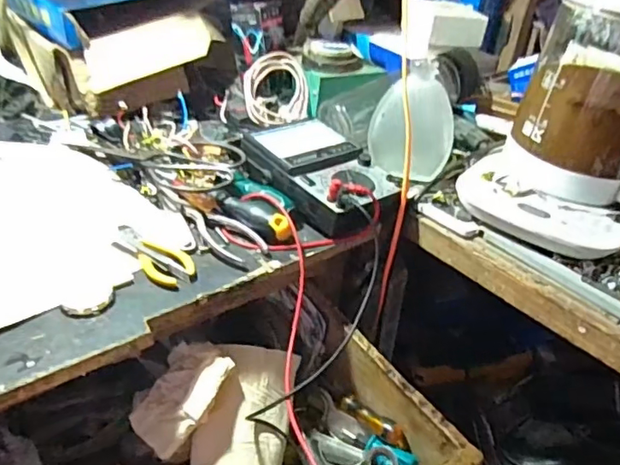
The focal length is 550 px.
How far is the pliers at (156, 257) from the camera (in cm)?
51.7
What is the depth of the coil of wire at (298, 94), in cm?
73.6
